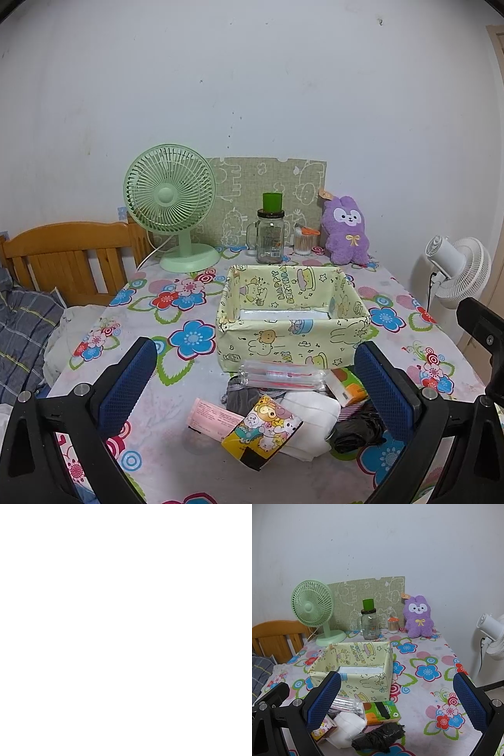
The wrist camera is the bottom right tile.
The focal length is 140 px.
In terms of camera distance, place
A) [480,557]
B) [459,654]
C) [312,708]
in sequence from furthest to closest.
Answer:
[459,654]
[480,557]
[312,708]

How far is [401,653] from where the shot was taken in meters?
0.520

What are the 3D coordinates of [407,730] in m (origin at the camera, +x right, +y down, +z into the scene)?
(0.054, 0.207, 0.229)

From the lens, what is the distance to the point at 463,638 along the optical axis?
2.505 feet

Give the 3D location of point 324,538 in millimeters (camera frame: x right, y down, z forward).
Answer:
(-320, -514, 626)

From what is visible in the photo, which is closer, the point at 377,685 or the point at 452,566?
the point at 377,685

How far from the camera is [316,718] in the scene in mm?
68

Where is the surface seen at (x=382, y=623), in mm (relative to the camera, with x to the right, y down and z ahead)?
(28, -33, 785)

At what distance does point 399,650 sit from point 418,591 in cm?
35.2

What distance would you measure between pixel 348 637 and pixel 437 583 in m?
0.555

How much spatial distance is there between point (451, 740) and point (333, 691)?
254mm

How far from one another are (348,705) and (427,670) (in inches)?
10.26

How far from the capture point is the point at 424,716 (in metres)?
0.252

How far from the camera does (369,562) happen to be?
668 mm

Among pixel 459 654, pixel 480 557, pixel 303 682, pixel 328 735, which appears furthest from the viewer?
pixel 459 654

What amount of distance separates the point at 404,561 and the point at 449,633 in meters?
0.494

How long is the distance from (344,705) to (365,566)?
2.105 feet

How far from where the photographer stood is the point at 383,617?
0.770 m

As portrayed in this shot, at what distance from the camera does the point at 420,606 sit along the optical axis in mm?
645

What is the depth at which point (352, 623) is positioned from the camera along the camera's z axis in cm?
80.0

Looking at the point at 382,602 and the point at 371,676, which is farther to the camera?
the point at 382,602

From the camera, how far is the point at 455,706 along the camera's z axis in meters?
0.256

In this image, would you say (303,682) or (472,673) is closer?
(303,682)
